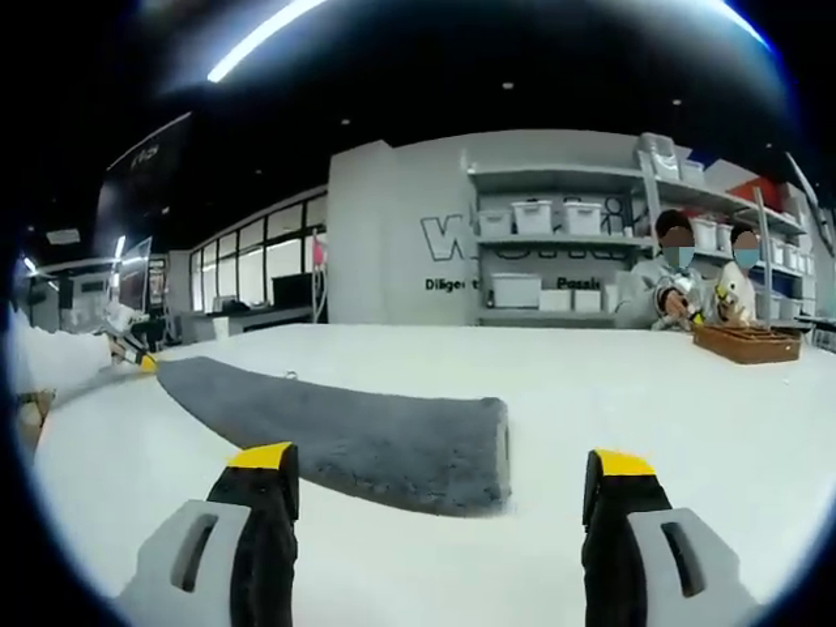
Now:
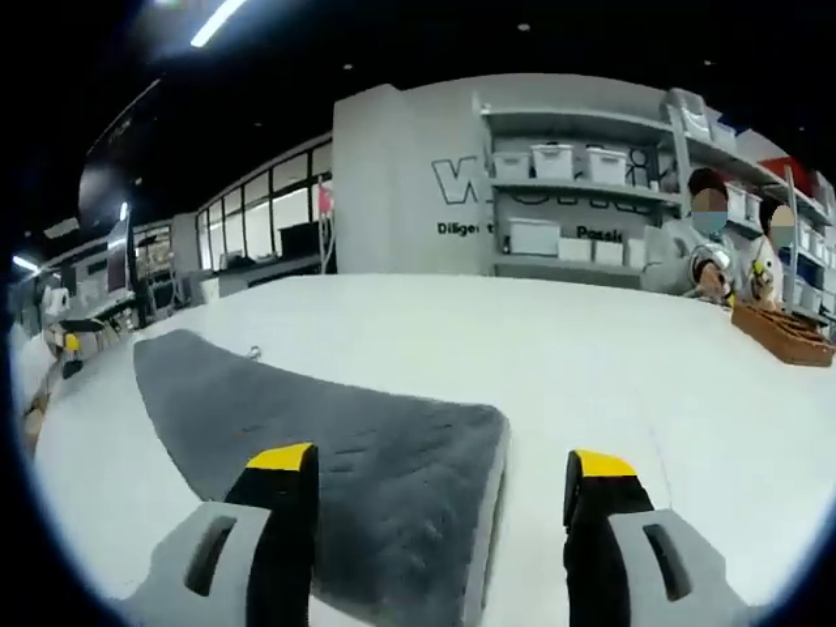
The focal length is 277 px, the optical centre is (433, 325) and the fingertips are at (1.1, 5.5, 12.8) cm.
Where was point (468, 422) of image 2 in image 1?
[477, 415]
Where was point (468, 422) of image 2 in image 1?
[477, 415]
